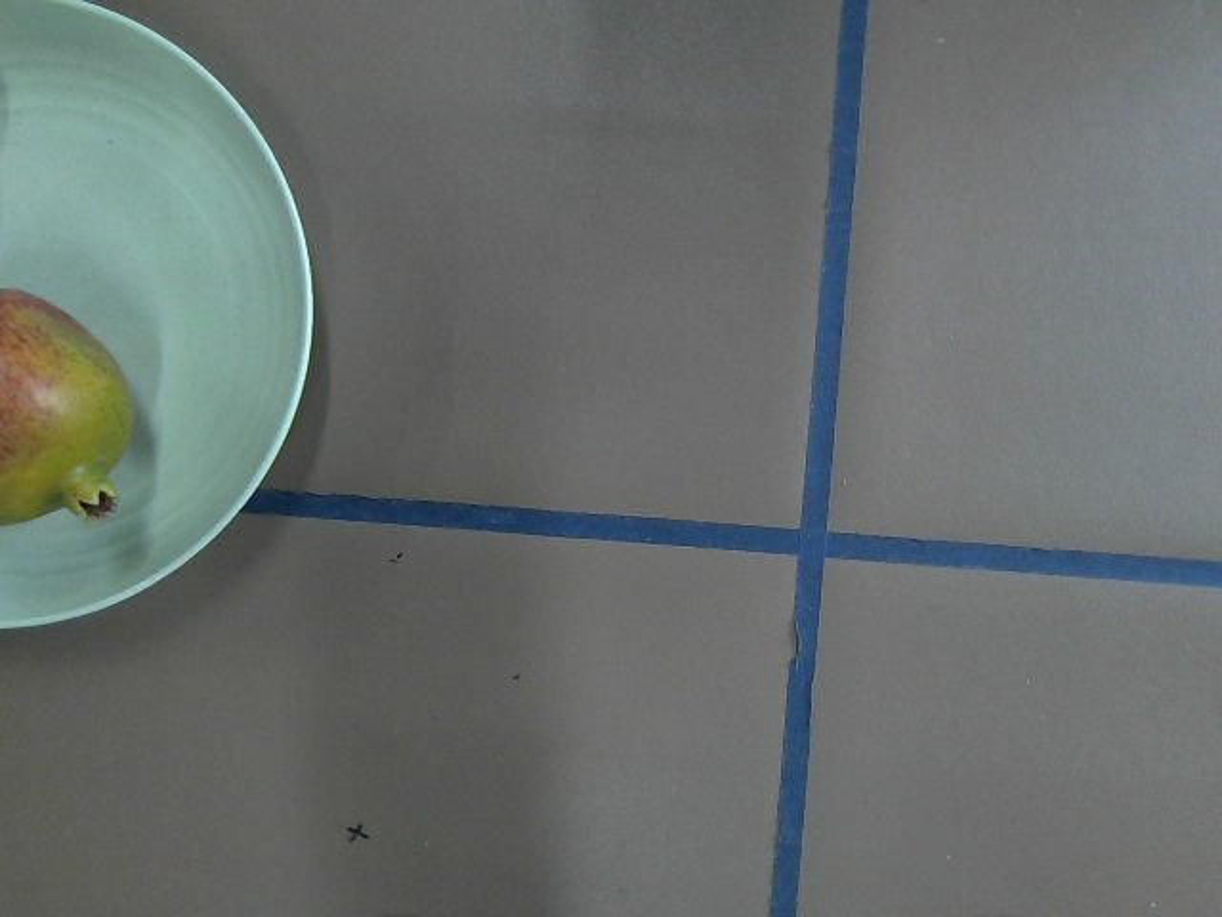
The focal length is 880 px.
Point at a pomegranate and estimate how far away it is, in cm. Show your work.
Position in the image: (48, 413)
Endpoints: (66, 314), (66, 507)
Size in pixels = 507 - 314 = 193 px
True size ~ 6.7 cm
Distance = focal length * true size / size in pixels = 880 * 6.7 / 193 = 30.5 cm
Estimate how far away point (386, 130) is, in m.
0.343
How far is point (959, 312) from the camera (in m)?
0.344
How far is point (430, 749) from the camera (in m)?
0.341
